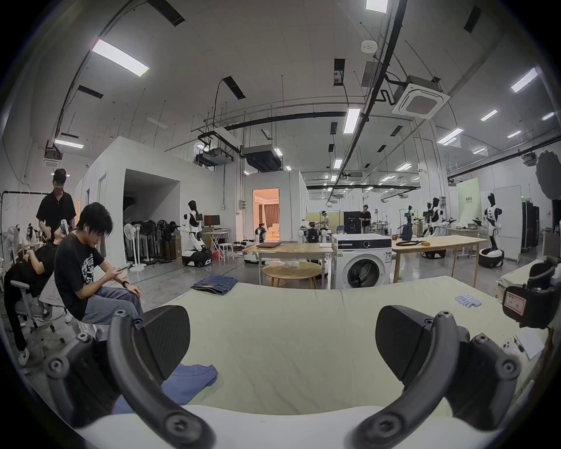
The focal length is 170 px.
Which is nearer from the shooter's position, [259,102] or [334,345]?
[334,345]

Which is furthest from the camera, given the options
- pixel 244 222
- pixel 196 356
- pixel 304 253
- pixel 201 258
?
pixel 244 222

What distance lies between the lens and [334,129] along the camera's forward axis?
6674 mm

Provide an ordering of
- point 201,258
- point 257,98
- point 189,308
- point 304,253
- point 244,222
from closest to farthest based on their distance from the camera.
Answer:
point 189,308
point 304,253
point 201,258
point 257,98
point 244,222

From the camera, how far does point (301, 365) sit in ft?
1.401

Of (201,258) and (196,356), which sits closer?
(196,356)

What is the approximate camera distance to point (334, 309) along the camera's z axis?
79.9 centimetres

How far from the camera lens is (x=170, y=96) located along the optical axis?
3.591m

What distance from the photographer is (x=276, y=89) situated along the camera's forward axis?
4.258 meters

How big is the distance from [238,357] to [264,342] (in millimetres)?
132

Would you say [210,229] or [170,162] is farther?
[210,229]

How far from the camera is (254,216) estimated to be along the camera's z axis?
712.3 cm

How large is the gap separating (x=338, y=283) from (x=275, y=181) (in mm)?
5849

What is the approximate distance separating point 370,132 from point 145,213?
10.448 meters

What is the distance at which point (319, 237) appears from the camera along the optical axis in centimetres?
310.3

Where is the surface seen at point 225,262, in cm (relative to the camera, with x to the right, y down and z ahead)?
(-141.2, 97.6, 405.5)

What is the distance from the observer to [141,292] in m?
1.902

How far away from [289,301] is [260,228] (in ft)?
10.129

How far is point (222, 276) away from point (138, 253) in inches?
145.04

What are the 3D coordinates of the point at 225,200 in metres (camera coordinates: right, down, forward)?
(-2.244, -1.007, 6.468)

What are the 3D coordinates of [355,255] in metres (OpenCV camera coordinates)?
(0.740, 0.301, 1.523)

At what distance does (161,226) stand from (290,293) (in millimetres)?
4661

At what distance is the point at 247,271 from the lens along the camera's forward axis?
3.428m
